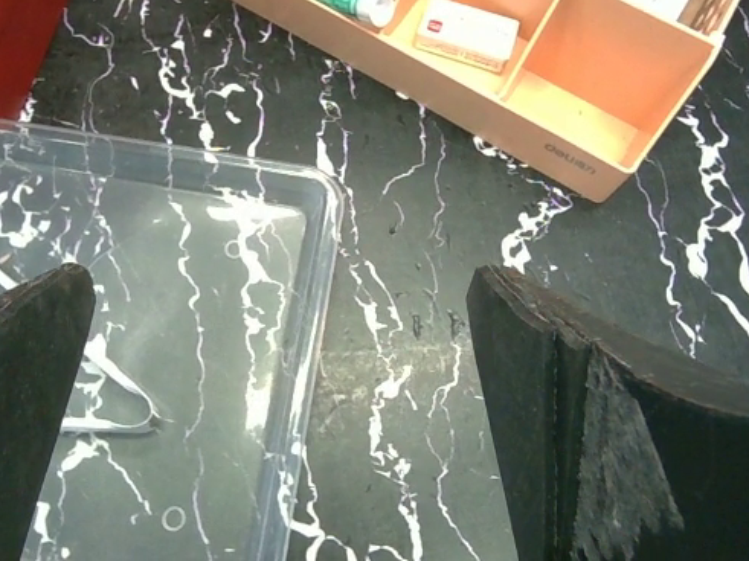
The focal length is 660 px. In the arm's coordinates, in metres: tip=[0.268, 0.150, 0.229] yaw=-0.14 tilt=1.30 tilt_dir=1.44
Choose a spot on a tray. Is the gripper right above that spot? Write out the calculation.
Tray: pixel (321, 272)
Where the gripper would land: (304, 402)
Gap right in the picture ≈ 0.010 m
Gap up in the picture ≈ 0.070 m
Picture right, in the arm's axes = (cos(yaw), sin(yaw)) = (cos(-0.14), sin(-0.14)) = (0.990, -0.140)
Picture up, in the arm's axes = (-sin(yaw), cos(yaw)) = (0.140, 0.990)
Move = gap right * picture right + gap up * picture up = 0.010 * (0.990, -0.140) + 0.070 * (0.140, 0.990) = (0.020, 0.068) m
New position = tip + move = (0.268, 0.150) + (0.020, 0.068) = (0.288, 0.218) m
Distance to move = sqrt(0.020^2 + 0.068^2) = 0.071 m
Lined up (within 0.02 m)? 0.071 >= 0.02, so no
